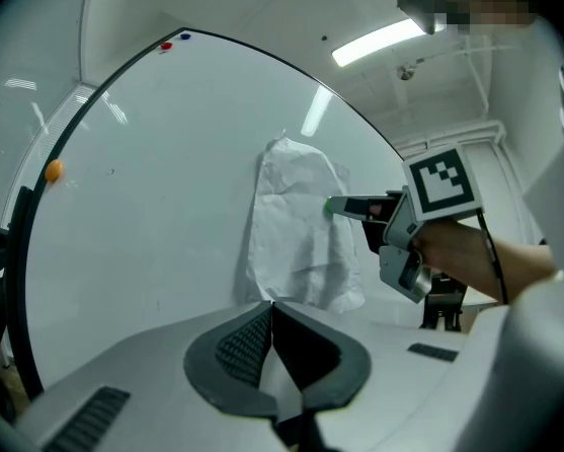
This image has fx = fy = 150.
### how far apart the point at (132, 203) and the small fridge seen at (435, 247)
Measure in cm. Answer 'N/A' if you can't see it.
N/A

